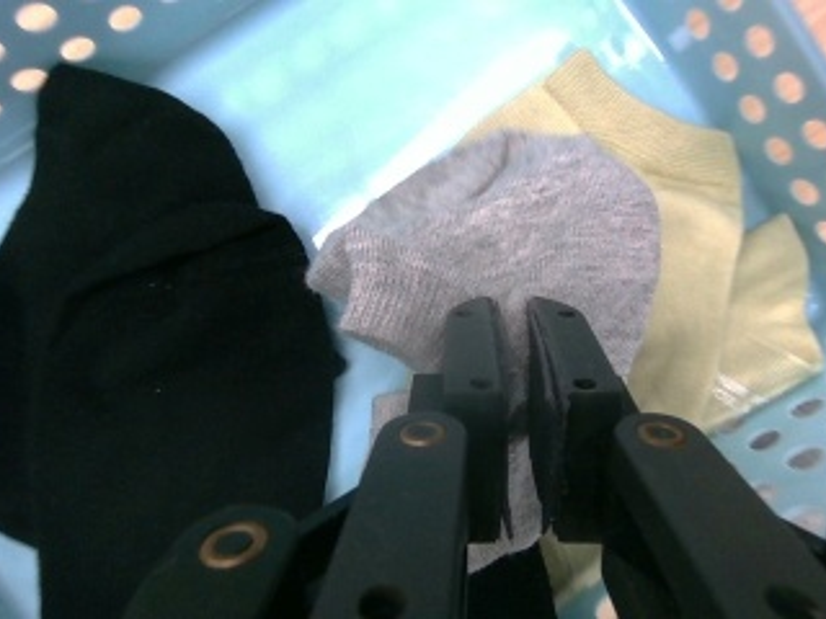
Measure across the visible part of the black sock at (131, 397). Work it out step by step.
True size ~ 13.1 cm
Edge pixels: (41, 582), (243, 170)
Size in the image = sqrt((243 - 41)**2 + (582 - 170)**2) = 459 px
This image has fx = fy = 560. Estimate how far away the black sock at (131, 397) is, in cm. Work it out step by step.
Depth = focal length * true size / size in the image = 560 * 13.1 / 459 = 16.0 cm
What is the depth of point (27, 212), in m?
0.16
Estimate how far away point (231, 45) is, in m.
0.17
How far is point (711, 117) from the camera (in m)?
0.18
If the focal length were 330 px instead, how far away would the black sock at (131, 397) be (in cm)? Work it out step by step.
Depth = focal length * true size / size in the image = 330 * 13.1 / 459 = 9.4 cm
